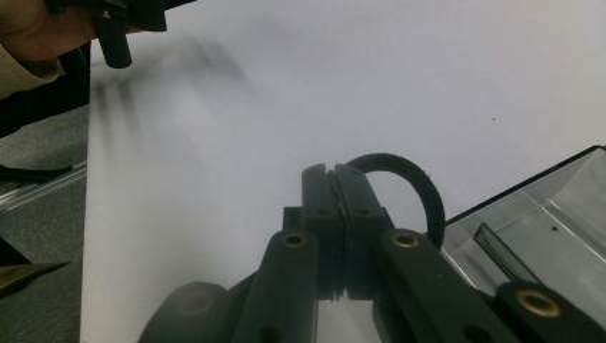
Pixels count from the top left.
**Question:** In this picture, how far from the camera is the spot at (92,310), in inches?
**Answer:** About 6.9 in

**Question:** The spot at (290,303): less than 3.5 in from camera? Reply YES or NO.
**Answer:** YES

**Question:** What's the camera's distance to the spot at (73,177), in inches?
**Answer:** About 45.9 in

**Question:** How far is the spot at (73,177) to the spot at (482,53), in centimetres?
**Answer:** About 136.7 cm

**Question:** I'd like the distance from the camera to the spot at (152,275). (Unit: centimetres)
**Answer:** About 18.4 cm

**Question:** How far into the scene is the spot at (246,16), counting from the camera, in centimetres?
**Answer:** About 37.9 cm

